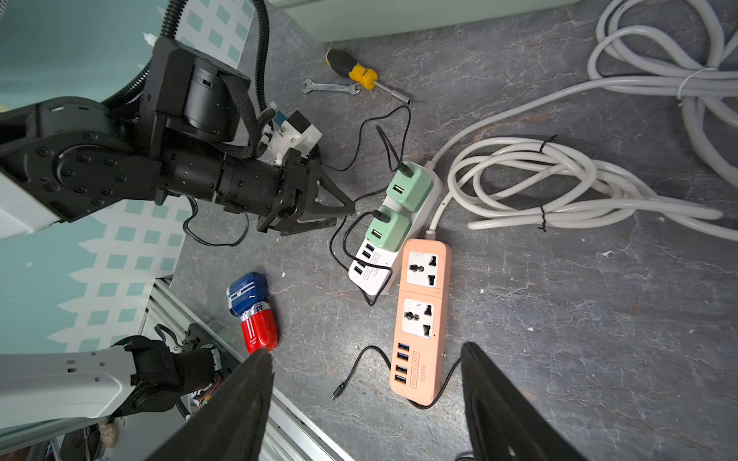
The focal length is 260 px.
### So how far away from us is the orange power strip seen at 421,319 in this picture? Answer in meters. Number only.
0.279

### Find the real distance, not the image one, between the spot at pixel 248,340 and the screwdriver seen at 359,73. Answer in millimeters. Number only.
419

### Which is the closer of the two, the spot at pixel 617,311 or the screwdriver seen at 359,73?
spot at pixel 617,311

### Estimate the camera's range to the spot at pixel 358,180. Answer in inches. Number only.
15.4

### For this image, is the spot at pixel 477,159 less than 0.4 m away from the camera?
Yes

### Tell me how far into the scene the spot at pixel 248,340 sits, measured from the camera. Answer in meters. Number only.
0.398

